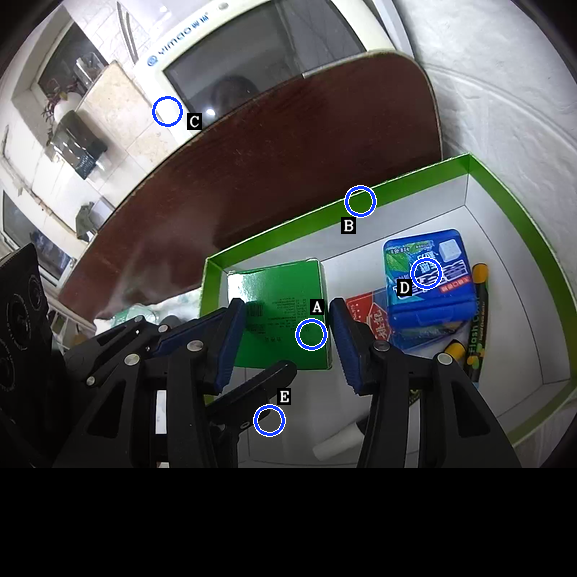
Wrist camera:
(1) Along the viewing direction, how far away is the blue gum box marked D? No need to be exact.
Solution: 10 centimetres
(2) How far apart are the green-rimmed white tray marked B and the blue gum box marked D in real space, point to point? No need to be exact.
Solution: 9 centimetres
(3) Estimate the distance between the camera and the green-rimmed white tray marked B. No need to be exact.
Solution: 17 centimetres
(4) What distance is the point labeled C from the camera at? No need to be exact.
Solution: 16 centimetres
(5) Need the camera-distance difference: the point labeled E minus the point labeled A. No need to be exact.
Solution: 5 centimetres
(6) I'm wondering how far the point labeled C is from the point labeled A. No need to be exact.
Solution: 22 centimetres
